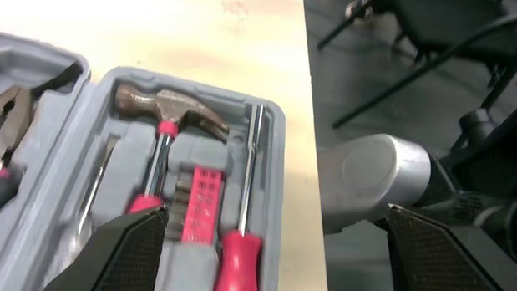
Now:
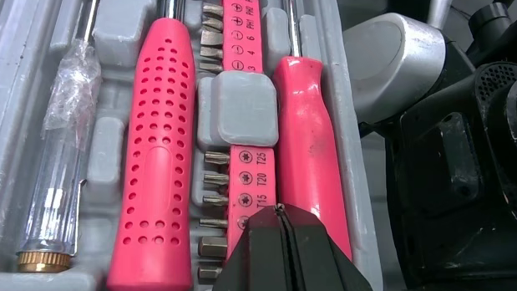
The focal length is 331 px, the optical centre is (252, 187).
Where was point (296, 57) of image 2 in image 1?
[240, 231]
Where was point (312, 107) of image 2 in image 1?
[242, 277]
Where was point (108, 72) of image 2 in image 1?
hidden
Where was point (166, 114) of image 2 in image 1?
hidden
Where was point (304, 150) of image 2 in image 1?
out of view
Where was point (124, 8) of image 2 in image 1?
[116, 189]
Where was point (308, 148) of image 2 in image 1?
out of view
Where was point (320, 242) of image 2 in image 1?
on the gripper
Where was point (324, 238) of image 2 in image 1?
on the gripper
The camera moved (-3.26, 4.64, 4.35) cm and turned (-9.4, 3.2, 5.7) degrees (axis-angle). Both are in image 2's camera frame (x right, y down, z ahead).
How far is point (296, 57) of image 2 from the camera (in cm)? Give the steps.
In image 1: (240, 231)
Lens distortion: small
With the camera's turn undone = (240, 231) rotated by (9.4, -3.2, -5.7) degrees = (223, 178)
Parallax in y = 178 - 57 = 121 px
Pixels from centre = 178 - 187 = -9 px
Depth = (focal length * move down - pixels from centre * move ahead) / parallax = (331 * 4.64 - (-9) * 4.35) / 121 = (1535.84 - (-39.15)) / 121 = 1574.99 / 121 = 13.0 cm
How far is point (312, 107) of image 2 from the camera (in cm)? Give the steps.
In image 1: (242, 277)
Lens distortion: small
With the camera's turn undone = (242, 277) rotated by (9.4, -3.2, -5.7) degrees = (230, 222)
Parallax in y = 222 - 107 = 115 px
Pixels from centre = 222 - 187 = 35 px
Depth = (focal length * move down - pixels from centre * move ahead) / parallax = (331 * 4.64 - 35 * 4.35) / 115 = (1535.84 - 152.25) / 115 = 1383.59 / 115 = 12.0 cm
